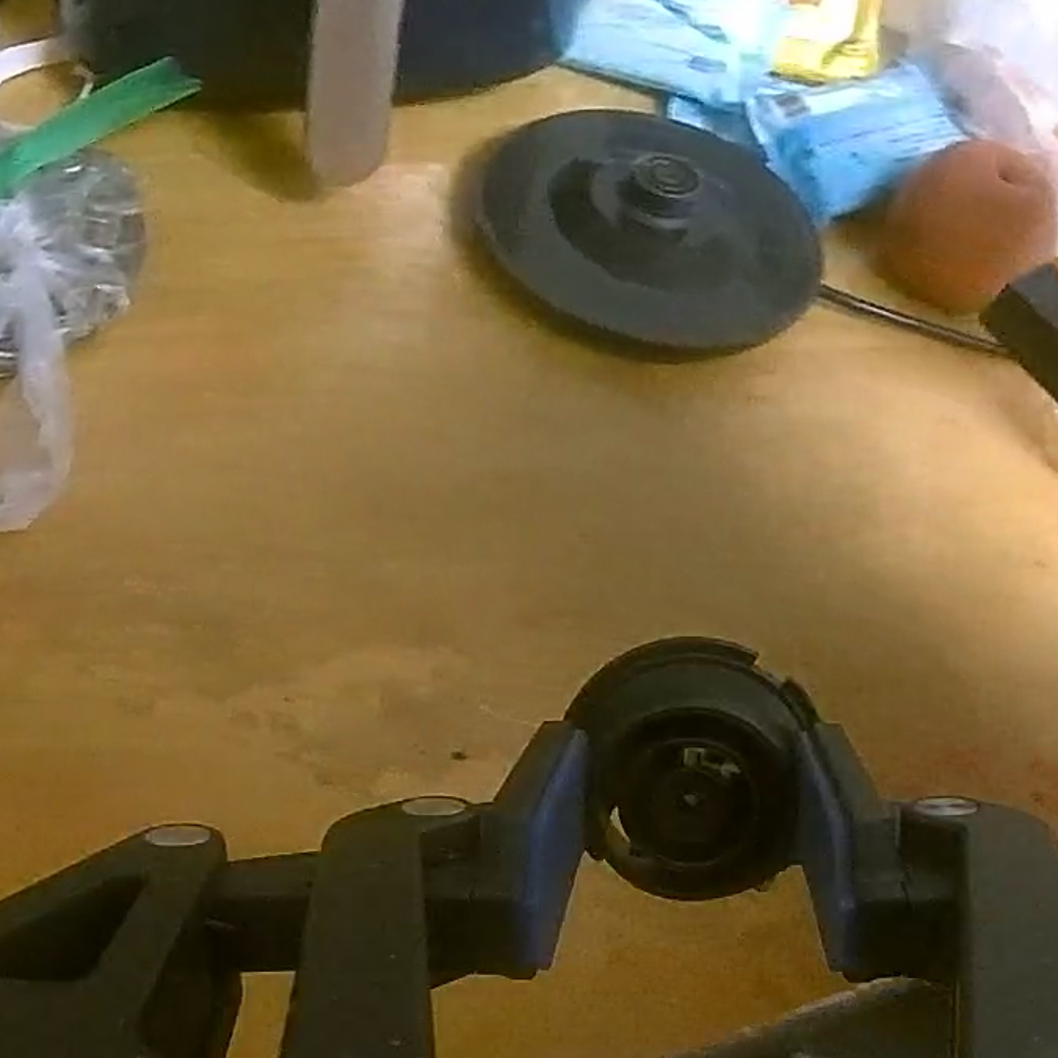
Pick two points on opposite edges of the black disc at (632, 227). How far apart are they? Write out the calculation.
Actual span ≈ 14.9 cm
Opposite edges: (478, 176), (816, 289)
Span in the image = √((816 − 478)² + (289 − 176)²) = 356 px
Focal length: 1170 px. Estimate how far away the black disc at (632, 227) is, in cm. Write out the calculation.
Distance from the camera = focal length × actual span / span in the image = 1170 × 14.9 / 356 = 49.0 cm
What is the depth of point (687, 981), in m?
0.311
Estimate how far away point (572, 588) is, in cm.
38.1
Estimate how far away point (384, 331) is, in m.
0.425
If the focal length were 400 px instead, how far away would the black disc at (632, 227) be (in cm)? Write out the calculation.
Distance from the camera = focal length × actual span / span in the image = 400 × 14.9 / 356 = 16.7 cm
